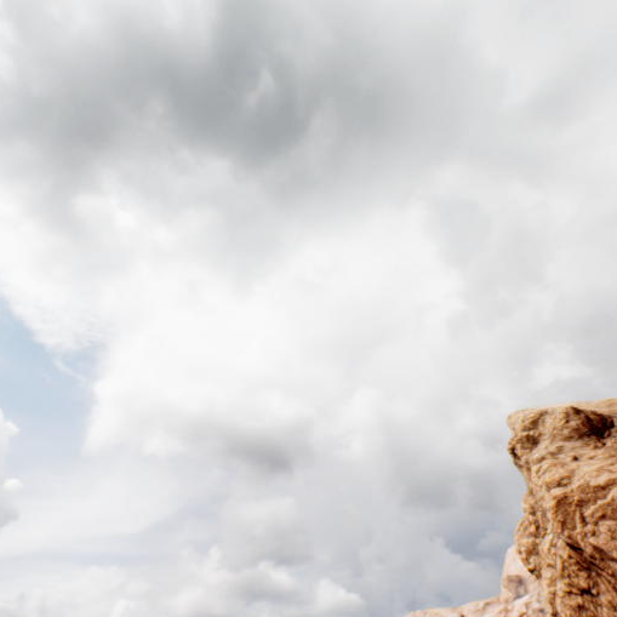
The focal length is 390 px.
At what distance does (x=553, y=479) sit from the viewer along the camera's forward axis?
111ft

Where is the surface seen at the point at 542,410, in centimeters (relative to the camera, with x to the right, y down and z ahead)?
(2524, 1138, 4298)

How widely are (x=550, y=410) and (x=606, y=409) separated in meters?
5.24

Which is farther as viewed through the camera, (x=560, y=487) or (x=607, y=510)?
(x=560, y=487)

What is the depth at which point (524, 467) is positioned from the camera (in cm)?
4148

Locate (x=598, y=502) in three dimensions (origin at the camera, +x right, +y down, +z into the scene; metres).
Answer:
(20.11, 13.71, 27.64)

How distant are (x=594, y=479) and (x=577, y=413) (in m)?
12.8

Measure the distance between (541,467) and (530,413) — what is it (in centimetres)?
857

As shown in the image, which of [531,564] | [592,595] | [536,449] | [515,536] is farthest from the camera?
[536,449]

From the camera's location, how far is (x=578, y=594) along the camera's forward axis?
90.6 ft

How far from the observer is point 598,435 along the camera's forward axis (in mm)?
37965

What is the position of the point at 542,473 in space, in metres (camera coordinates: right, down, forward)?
(20.97, 15.09, 35.47)

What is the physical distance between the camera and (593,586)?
26.8m

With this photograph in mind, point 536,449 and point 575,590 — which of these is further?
point 536,449

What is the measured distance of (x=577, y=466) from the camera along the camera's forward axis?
3356 centimetres

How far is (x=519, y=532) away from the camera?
35457mm

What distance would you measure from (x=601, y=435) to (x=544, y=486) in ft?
28.5

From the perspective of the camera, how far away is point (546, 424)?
136 ft

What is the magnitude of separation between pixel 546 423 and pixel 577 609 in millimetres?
17681

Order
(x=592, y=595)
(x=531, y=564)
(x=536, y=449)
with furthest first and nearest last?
(x=536, y=449) → (x=531, y=564) → (x=592, y=595)

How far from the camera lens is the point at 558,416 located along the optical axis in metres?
40.9

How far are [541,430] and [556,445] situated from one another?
8.54ft

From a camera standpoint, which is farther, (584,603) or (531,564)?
(531,564)
